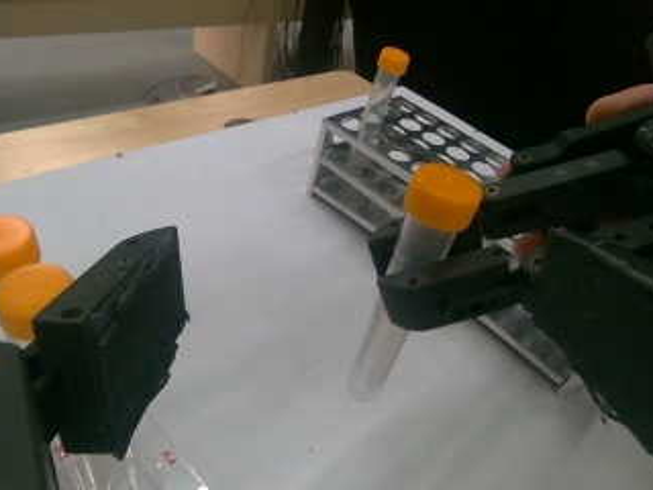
**For the log: distance between the held tube near (380, 358) and point (239, 262)? (in cm)**
17.0 centimeters

**Is the distance from the camera to the held tube near (380, 358) smaller than the distance from the camera to point (213, 319)? (yes/no)**
yes

**Compute the depth of point (239, 262) in camera coordinates. (in cm)**
31.4 centimeters

